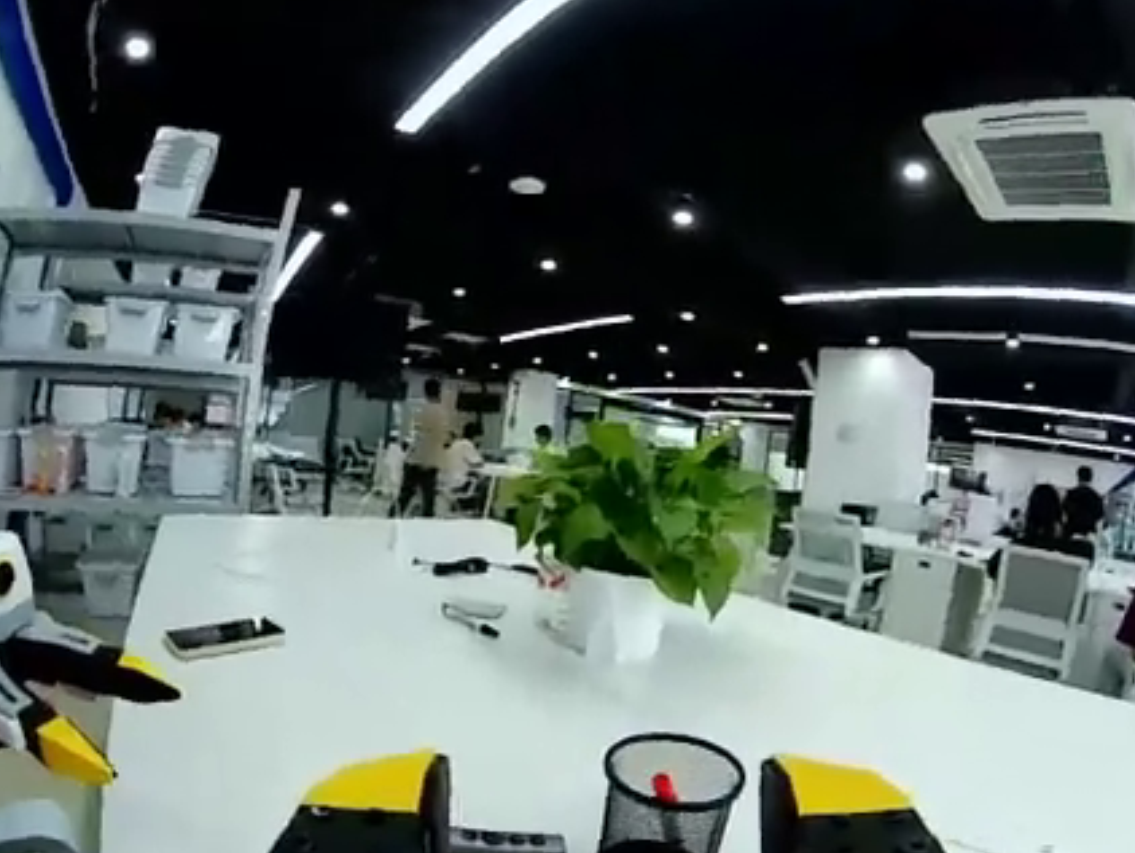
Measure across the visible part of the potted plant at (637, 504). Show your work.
Actual size ≈ 26.6 cm
Edges: (592, 423), (692, 605)
Size in the image = √((692 - 592)² + (605 - 423)²) = 208 px
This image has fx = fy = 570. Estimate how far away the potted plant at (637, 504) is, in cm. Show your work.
Depth = focal length · actual size / size in the image = 570 · 26.6 / 208 = 72.9 cm
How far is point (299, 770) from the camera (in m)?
0.390
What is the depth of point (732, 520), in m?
0.731
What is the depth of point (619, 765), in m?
0.332
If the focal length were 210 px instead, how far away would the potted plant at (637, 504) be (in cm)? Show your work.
Depth = focal length · actual size / size in the image = 210 · 26.6 / 208 = 26.9 cm
